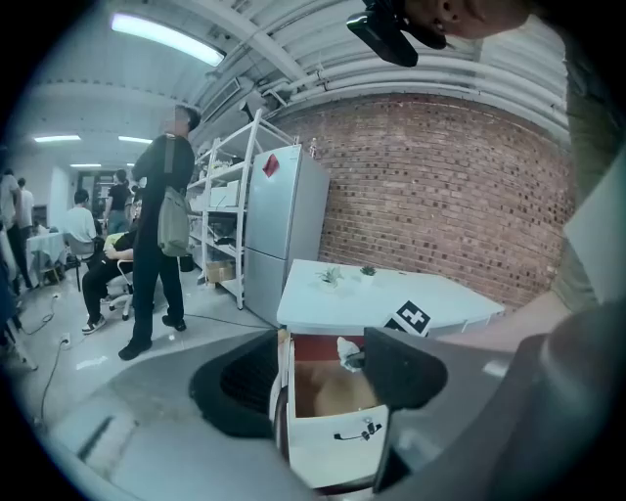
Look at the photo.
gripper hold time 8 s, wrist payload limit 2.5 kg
Input: Okay, how far behind the spot at pixel x=239, y=221 does the spot at pixel x=213, y=212 sit? Roughly is fine. Tell me briefly.
Output: Close to 603mm.
Input: Could you figure out which of the wad near x=349, y=353 and the spot at pixel x=416, y=275 is farther away? Tell me briefly.
Output: The spot at pixel x=416, y=275 is more distant.
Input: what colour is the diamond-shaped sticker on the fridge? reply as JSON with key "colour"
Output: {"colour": "red"}
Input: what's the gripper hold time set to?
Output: 8 s
Input: How far off is the spot at pixel x=274, y=138 from whoever took this picture? Roughly is fine. Tell me briefly.
Output: Around 1272mm.
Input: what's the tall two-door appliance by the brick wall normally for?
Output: keeping food and drinks cold
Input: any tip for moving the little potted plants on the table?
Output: grip the pot gently, keep it upright
